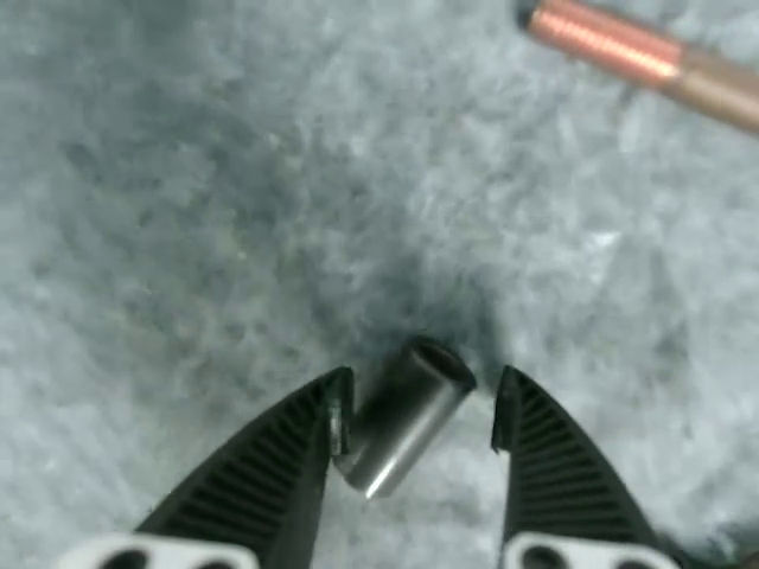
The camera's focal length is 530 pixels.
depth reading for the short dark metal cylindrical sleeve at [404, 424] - 12 centimeters
